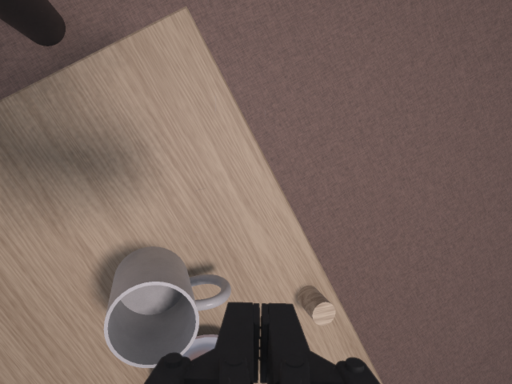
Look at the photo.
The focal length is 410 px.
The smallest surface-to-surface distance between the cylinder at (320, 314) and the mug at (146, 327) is 4.0 inches.
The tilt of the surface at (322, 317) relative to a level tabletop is 0°.
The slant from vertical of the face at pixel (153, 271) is 0°.
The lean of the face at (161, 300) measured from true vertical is 90°.
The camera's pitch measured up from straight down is 18°.
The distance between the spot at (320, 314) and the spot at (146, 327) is 7.2 inches.
